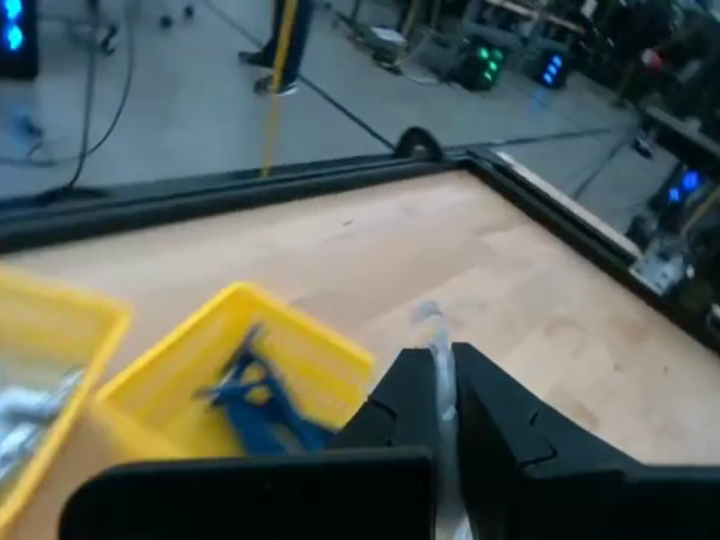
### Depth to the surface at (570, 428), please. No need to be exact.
65 mm

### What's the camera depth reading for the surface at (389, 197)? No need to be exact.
575 mm

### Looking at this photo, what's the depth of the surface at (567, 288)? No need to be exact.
557 mm

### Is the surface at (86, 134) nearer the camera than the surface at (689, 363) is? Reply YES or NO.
NO

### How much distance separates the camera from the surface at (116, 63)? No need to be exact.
2498 mm

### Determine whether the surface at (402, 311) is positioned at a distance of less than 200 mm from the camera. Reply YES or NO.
NO

